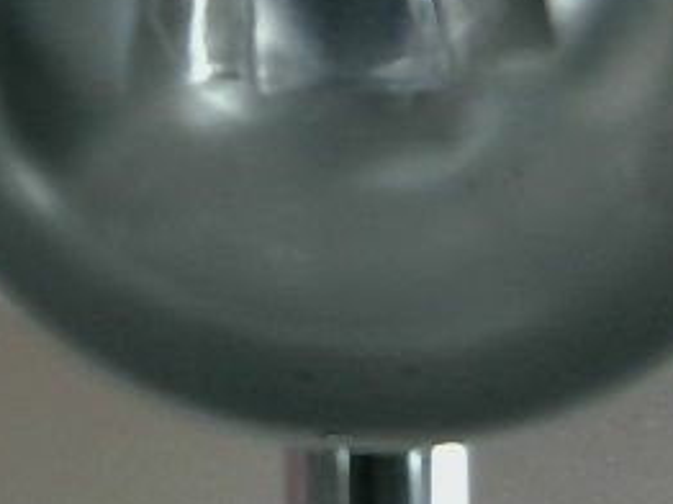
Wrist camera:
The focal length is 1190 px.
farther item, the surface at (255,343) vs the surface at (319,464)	surface at (255,343)
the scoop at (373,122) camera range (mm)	115
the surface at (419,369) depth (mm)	100
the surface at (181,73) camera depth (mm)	115
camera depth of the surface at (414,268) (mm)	113
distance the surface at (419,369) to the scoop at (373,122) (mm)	27
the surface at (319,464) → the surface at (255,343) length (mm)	26
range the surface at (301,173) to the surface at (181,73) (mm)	16
